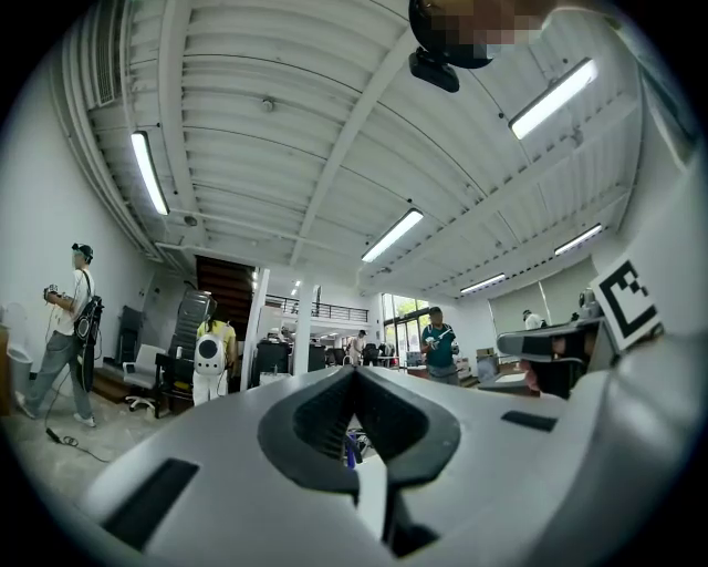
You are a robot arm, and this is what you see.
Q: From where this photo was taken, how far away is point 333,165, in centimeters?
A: around 139.8 cm
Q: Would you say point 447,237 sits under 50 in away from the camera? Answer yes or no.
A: no
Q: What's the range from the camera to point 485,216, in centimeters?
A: around 182.7 cm
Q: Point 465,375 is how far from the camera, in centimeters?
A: around 444.9 cm
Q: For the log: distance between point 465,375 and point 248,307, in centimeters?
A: around 666.9 cm
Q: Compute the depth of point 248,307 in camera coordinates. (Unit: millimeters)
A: around 3551 mm
